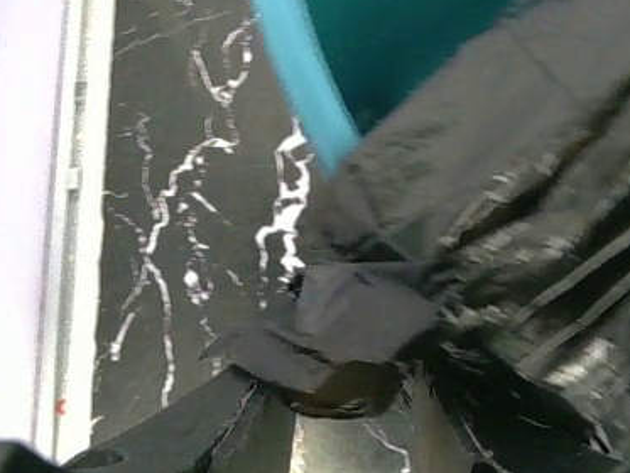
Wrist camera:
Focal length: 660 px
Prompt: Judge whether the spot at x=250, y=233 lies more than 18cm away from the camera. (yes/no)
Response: yes

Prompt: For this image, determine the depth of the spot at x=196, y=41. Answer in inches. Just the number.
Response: 16.1

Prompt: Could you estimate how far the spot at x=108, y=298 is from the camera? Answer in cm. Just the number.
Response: 37.5

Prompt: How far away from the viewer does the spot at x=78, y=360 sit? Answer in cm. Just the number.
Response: 37.1

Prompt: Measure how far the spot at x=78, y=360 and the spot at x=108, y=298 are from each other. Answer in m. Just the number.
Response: 0.038

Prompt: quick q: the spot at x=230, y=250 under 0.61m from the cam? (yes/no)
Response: yes

